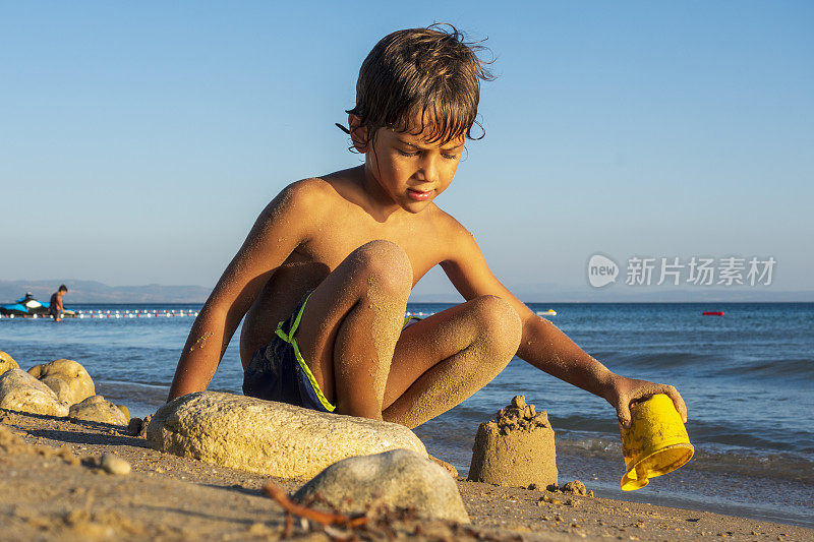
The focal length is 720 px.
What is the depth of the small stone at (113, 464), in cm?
160.4
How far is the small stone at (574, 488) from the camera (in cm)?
357.4
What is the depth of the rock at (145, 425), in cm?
333.4
